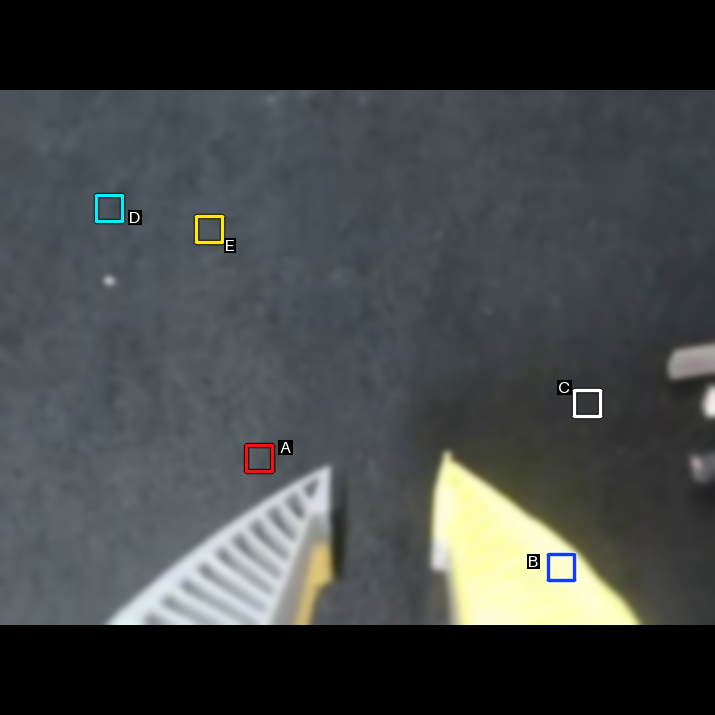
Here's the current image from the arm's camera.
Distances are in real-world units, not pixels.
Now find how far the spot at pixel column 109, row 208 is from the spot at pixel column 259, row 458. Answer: It comes to 2.4 inches.
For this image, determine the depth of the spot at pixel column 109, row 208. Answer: It's about 5.9 inches away.
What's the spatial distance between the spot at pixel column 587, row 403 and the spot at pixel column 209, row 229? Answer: Approximately 3.3 inches.
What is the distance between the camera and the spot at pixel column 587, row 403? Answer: It's about 5.5 inches away.
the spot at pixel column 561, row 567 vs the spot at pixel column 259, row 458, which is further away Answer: It would be the spot at pixel column 259, row 458.
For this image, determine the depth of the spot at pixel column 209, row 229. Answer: Close to 5.8 inches.
